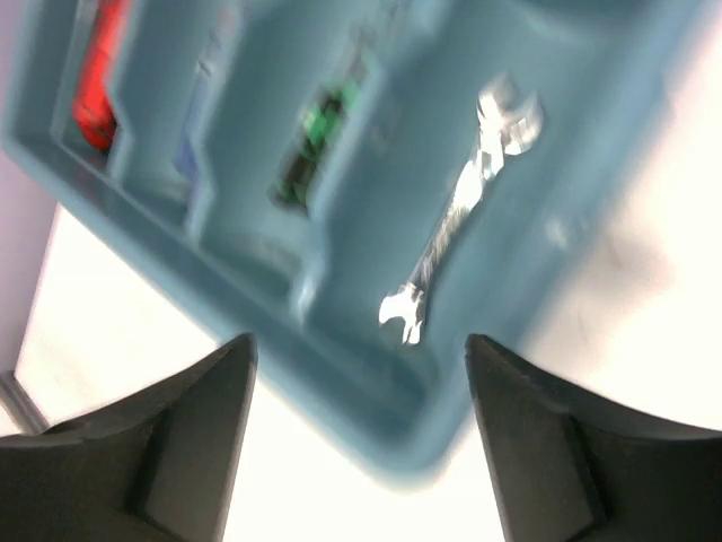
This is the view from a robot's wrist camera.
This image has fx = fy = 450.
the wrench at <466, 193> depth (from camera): 287 mm.
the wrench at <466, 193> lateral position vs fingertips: Right by 68 mm.
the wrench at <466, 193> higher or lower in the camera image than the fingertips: Higher.
